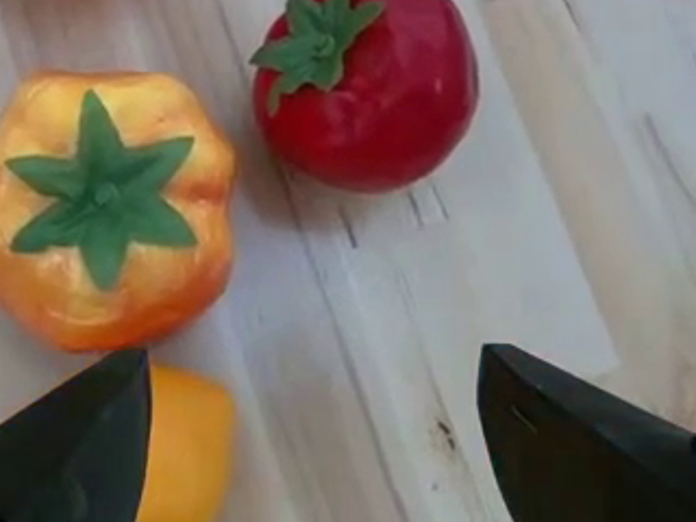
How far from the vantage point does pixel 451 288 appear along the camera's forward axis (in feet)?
0.854

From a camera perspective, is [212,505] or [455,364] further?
[455,364]

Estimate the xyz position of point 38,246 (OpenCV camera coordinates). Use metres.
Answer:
(-0.078, -0.004, 0.169)

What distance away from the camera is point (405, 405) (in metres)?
0.247

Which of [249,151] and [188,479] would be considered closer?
[188,479]

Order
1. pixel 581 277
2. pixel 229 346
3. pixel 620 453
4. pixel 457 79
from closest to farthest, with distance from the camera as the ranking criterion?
pixel 620 453, pixel 457 79, pixel 229 346, pixel 581 277

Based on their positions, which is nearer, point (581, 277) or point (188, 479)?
point (188, 479)

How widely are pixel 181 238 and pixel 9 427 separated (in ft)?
0.353

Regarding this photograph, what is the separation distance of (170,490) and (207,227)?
0.069 metres

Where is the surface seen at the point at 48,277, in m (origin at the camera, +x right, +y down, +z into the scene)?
(-0.076, 0.004, 0.171)

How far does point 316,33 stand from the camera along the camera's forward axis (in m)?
0.204

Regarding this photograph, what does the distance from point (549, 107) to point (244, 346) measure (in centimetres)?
15.2

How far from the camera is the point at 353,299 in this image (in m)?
0.249

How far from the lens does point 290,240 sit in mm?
247

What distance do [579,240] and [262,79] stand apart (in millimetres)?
138

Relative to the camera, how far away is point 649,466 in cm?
7.2

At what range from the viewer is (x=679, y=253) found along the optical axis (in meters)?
0.291

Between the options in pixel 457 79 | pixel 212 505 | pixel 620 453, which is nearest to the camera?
pixel 620 453

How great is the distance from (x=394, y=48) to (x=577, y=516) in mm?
146

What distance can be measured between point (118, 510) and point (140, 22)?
0.205 metres

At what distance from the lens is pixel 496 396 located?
0.340 ft

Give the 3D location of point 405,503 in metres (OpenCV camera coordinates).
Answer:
(0.018, 0.081, 0.241)

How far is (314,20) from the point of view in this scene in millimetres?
206
